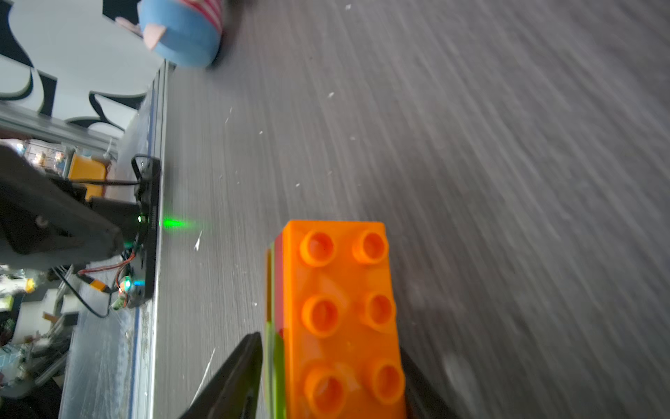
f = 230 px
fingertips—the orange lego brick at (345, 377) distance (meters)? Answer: 0.037
